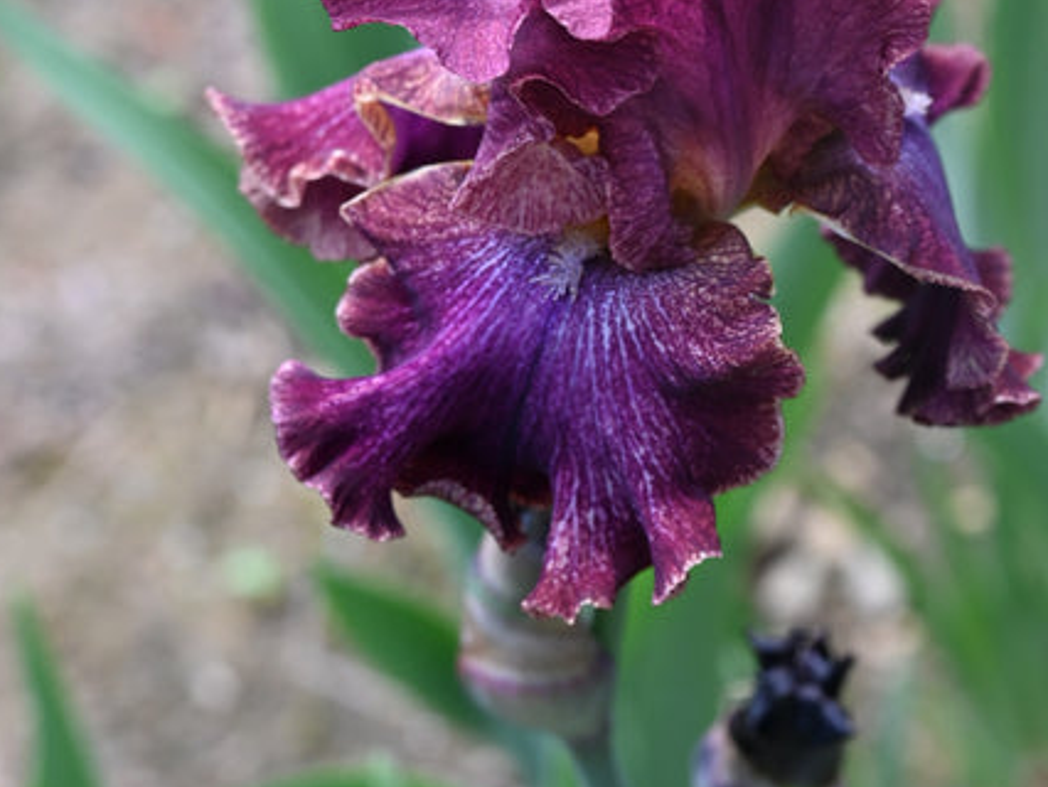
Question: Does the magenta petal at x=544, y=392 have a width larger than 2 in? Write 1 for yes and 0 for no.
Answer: 1

